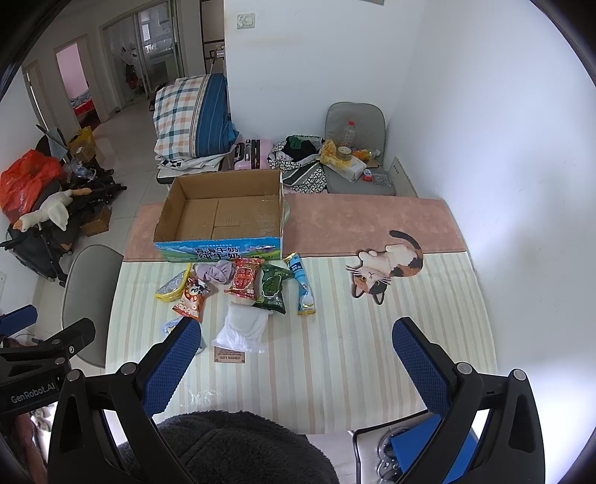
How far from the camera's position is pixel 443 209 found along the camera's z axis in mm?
774

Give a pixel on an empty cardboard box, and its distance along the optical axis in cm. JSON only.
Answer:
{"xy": [220, 216], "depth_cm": 66.9}

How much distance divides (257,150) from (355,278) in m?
0.96

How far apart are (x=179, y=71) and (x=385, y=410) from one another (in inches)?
184.61

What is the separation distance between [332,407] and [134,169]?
2.56 metres

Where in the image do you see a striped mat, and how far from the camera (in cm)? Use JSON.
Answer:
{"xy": [335, 335], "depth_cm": 52.3}

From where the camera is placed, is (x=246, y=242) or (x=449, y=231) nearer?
(x=246, y=242)

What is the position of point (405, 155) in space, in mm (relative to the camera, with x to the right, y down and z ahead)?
(587, -514, 1072)

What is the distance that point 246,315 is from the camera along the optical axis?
1.585 feet

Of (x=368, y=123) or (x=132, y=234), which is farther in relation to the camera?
(x=368, y=123)

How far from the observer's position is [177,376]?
8.3 centimetres

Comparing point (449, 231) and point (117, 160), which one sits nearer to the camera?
point (449, 231)

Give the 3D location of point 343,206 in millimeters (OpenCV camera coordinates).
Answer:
(154, -146, 731)

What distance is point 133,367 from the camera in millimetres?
66

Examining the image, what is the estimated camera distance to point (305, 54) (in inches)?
33.44

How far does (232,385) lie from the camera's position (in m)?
0.45

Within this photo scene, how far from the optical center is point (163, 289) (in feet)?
1.70

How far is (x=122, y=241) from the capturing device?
1440mm

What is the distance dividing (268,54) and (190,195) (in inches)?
33.11
